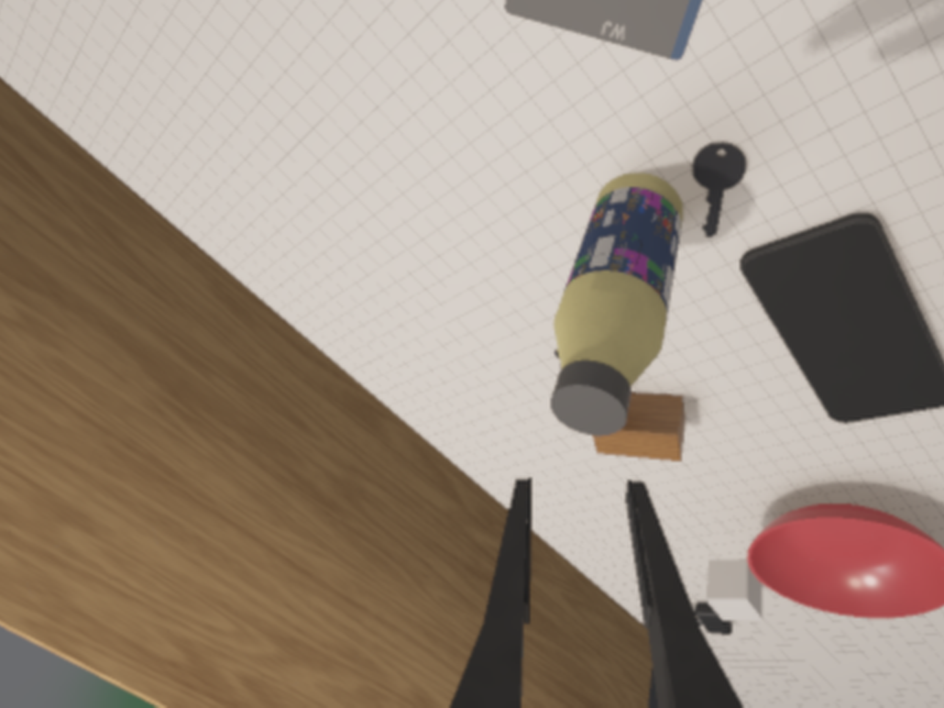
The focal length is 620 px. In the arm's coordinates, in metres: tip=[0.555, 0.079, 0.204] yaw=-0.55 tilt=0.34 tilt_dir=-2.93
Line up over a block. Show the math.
Block: at (648, 429)
Where the gripper would land: (671, 103)
Offset right in the picture ≈ 0.020 m (measured in the arm's xy plane; from this camera angle, the point appears left of the landing spot)
Offset up in the picture ≈ -0.211 m
Picture right, in the arm's axes = (cos(yaw), sin(yaw)) = (cos(-0.55), sin(-0.55)) = (0.853, -0.523)
Picture up, in the arm's axes = (-sin(yaw), cos(yaw)) = (0.523, 0.853)
Move = offset right × picture right + offset up × picture up = 0.020 × (0.853, -0.523) + (-0.211) × (0.523, 0.853) = (-0.093, -0.190) m
Target = tip + move = (0.555, 0.079) + (-0.093, -0.190) = (0.462, -0.111) m
Length of the move = √((-0.093)² + (-0.190)²) = 0.212 m
Lined up before the move (within 0.02 m)? 0.212 ≥ 0.02, so no
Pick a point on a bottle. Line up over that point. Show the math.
Bottle: at (617, 302)
Where the gripper would land: (671, 103)
Offset right in the picture ≈ -0.005 m
Offset up in the picture ≈ -0.041 m
Picture right, in the arm's axes = (cos(yaw), sin(yaw)) = (cos(-0.55), sin(-0.55)) = (0.853, -0.523)
Picture up, in the arm's axes = (-sin(yaw), cos(yaw)) = (0.523, 0.853)
Move = offset right × picture right + offset up × picture up = -0.005 × (0.853, -0.523) + (-0.041) × (0.523, 0.853) = (-0.026, -0.032) m
Target = tip + move = (0.555, 0.079) + (-0.026, -0.032) = (0.529, 0.047) m
Length of the move = √((-0.026)² + (-0.032)²) = 0.041 m
Lined up before the move (within 0.02 m)? 0.041 ≥ 0.02, so no
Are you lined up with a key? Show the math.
Key: at (718, 177)
Where the gripper would land: (671, 103)
Offset right in the picture ≈ 0.029 m
Offset up in the picture ≈ -0.034 m
Picture right, in the arm's axes = (cos(yaw), sin(yaw)) = (cos(-0.55), sin(-0.55)) = (0.853, -0.523)
Picture up, in the arm's axes = (-sin(yaw), cos(yaw)) = (0.523, 0.853)
Move = offset right × picture right + offset up × picture up = 0.029 × (0.853, -0.523) + (-0.034) × (0.523, 0.853) = (0.007, -0.044) m
Target = tip + move = (0.555, 0.079) + (0.007, -0.044) = (0.562, 0.035) m
Length of the move = √(0.007² + (-0.044)²) = 0.045 m
Lined up (within 0.02 m)? 0.045 ≥ 0.02, so no
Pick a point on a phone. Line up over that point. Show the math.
Phone: at (850, 319)
Where the gripper would land: (671, 103)
Offset right in the picture ≈ 0.114 m
Offset up in the picture ≈ -0.107 m
Picture right, in the arm's axes = (cos(yaw), sin(yaw)) = (cos(-0.55), sin(-0.55)) = (0.853, -0.523)
Picture up, in the arm's axes = (-sin(yaw), cos(yaw)) = (0.523, 0.853)
Move = offset right × picture right + offset up × picture up = 0.114 × (0.853, -0.523) + (-0.107) × (0.523, 0.853) = (0.041, -0.151) m
Target = tip + move = (0.555, 0.079) + (0.041, -0.151) = (0.596, -0.072) m
Length of the move = √(0.041² + (-0.151)²) = 0.156 m
Lined up before the move (within 0.02 m)? 0.156 ≥ 0.02, so no
